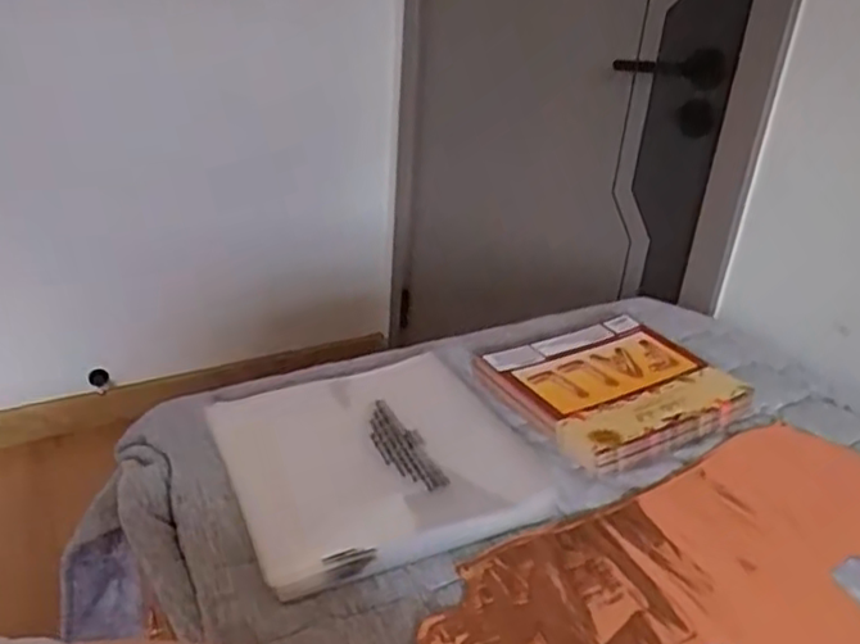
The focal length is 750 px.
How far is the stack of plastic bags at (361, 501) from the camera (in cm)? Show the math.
Opposite edges: (254, 552), (543, 461)
True size ≈ 23.5 cm
Size in pixels = √((543 − 254)² + (552 − 461)²) = 303 px
Distance = focal length × true size ÷ size in pixels = 750 × 23.5 ÷ 303 = 58.2 cm
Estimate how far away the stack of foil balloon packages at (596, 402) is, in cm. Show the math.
Opposite edges: (474, 360), (752, 393)
True size ≈ 25.7 cm
Size in pixels = √((752 − 474)² + (393 − 360)²) = 280 px
Distance = focal length × true size ÷ size in pixels = 750 × 25.7 ÷ 280 = 68.8 cm
